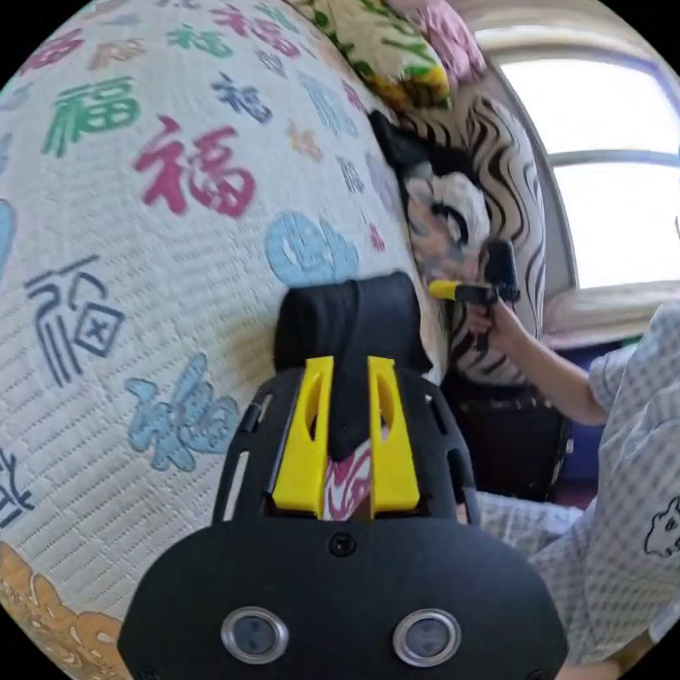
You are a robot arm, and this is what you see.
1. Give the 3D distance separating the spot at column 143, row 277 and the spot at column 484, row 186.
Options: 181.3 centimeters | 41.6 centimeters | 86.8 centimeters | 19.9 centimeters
86.8 centimeters
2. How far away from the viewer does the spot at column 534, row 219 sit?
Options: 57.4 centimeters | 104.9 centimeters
57.4 centimeters
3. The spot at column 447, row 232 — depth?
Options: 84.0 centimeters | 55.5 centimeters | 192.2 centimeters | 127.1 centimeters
55.5 centimeters
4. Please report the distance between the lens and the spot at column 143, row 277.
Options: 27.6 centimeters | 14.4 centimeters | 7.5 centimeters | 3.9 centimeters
14.4 centimeters
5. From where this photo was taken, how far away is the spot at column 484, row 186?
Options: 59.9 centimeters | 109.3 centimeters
59.9 centimeters
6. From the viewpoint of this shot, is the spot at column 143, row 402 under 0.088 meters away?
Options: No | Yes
No
